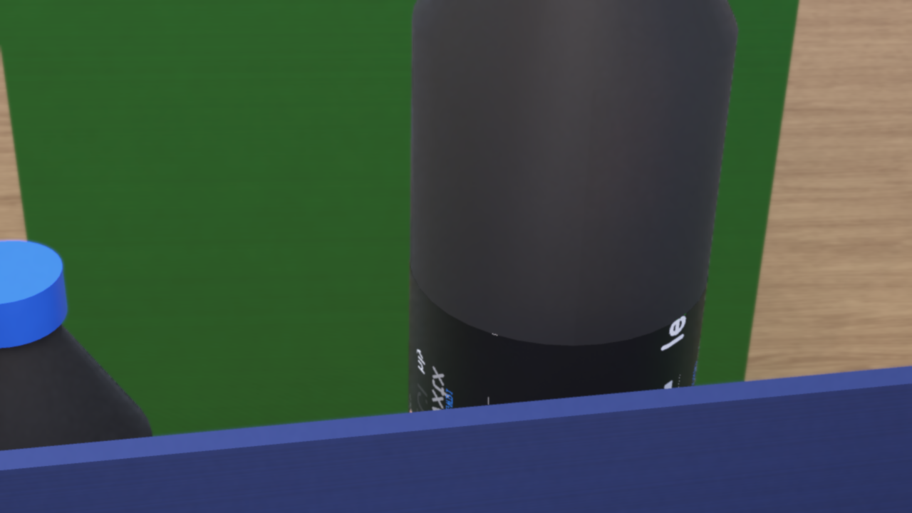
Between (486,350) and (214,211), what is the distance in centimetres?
120.6

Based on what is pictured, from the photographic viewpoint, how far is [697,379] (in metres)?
1.78

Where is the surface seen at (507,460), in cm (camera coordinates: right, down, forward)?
(1.3, 5.0, 39.3)

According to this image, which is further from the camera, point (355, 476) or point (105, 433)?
point (105, 433)

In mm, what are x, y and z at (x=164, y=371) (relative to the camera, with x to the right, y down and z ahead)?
(-311, 123, 1725)

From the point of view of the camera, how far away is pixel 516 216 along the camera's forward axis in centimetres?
42.3

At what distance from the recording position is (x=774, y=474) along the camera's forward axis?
0.41 meters

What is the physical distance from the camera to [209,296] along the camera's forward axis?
1.68m

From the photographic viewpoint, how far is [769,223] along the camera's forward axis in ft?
7.68

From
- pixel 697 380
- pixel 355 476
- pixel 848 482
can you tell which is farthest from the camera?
pixel 697 380

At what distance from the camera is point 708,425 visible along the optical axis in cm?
39.9

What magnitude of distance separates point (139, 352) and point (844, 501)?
1361 mm

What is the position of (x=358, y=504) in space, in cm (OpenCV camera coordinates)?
(-2.4, 6.0, 39.2)

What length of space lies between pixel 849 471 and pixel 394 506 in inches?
4.67

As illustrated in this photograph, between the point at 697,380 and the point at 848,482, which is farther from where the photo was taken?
the point at 697,380

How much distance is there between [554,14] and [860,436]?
132 millimetres

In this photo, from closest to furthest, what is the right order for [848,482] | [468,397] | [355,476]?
[355,476] < [848,482] < [468,397]

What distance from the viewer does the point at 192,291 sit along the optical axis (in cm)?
167.4

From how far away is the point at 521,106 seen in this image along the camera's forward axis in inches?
15.98

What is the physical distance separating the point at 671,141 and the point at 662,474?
3.34 inches

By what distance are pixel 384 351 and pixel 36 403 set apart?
132.5cm

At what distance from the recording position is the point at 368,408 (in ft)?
5.81
